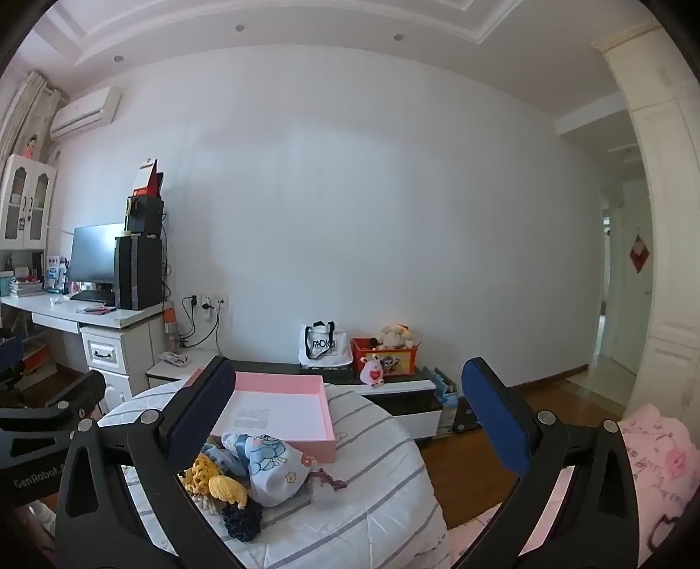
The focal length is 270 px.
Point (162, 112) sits 1323 mm from the camera.
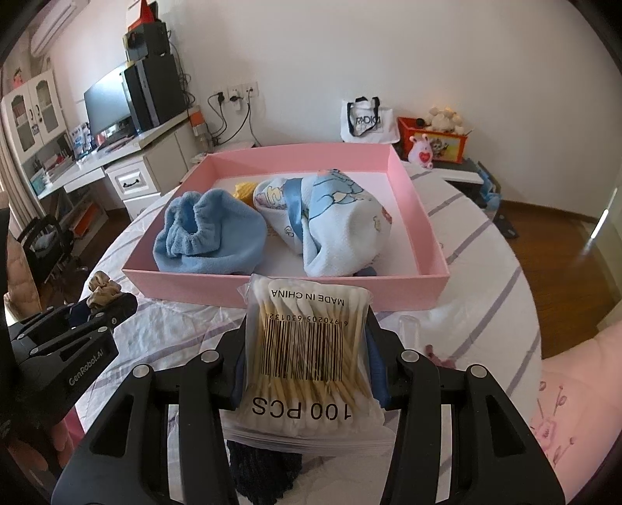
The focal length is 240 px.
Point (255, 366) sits 83 mm from the camera.
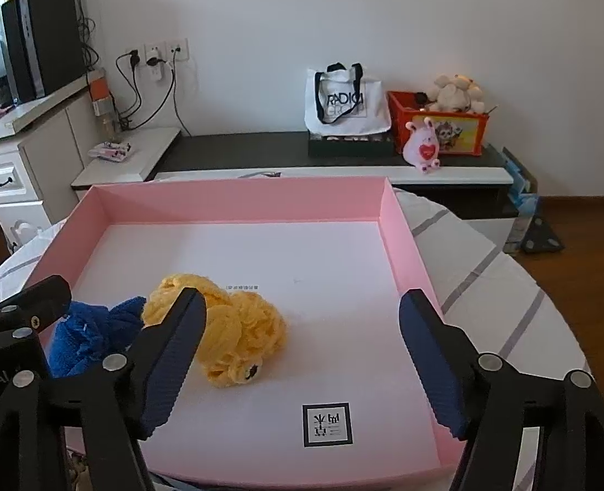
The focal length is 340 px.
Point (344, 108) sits 1093 mm from the camera.
